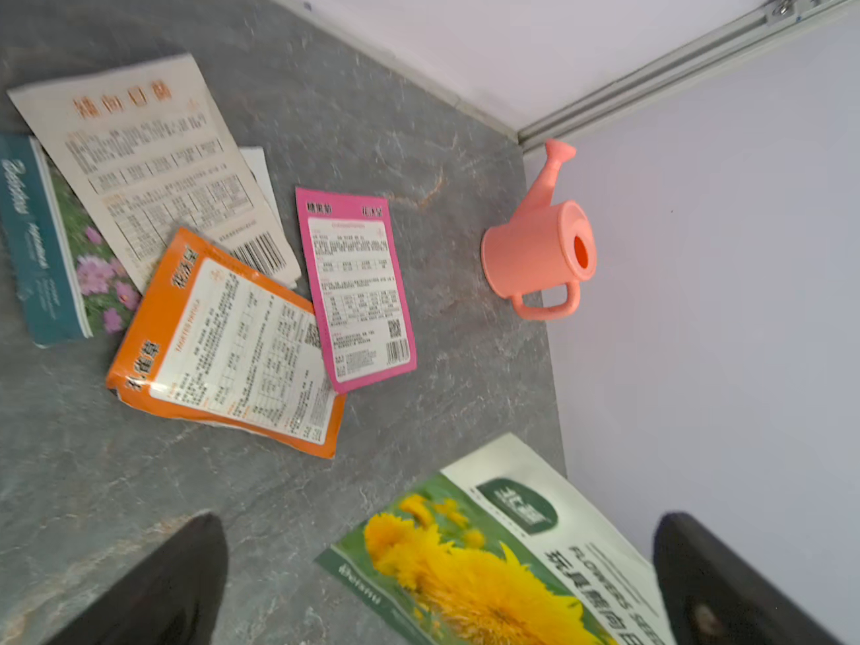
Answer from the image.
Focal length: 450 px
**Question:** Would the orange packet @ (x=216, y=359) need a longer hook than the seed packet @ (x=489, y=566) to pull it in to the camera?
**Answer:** Yes

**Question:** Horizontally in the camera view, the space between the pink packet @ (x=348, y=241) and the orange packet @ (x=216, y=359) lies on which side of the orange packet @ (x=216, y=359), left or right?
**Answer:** Right

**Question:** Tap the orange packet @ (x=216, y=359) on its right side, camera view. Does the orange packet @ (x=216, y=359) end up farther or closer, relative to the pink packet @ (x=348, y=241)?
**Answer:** Farther

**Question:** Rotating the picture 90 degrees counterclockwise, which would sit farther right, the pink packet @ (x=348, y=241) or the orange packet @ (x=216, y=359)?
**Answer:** The orange packet

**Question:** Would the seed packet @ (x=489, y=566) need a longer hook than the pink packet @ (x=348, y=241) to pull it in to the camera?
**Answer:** No

